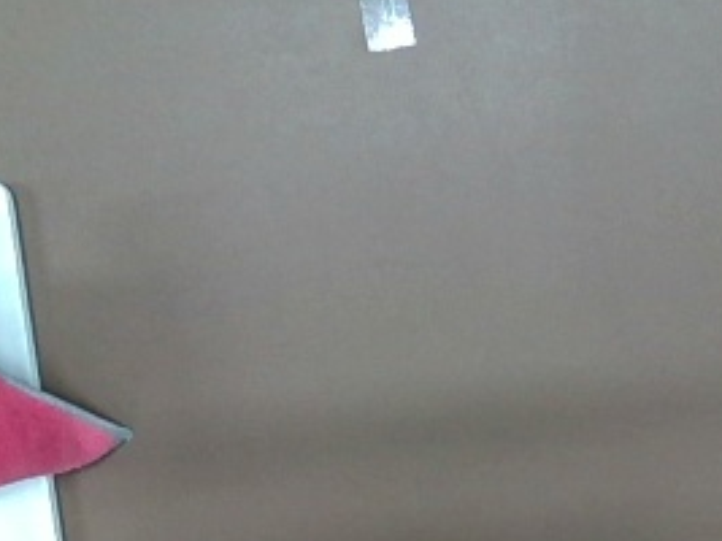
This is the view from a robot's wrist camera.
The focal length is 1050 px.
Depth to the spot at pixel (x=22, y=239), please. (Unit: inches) 22.9 in
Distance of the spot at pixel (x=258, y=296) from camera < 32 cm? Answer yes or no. no
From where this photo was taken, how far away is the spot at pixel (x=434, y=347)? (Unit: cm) 56.3 cm
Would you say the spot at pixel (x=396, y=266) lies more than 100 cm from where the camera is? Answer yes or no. no
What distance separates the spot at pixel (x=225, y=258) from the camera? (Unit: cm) 57.1 cm
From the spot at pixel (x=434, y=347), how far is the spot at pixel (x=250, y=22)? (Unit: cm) 19.3 cm
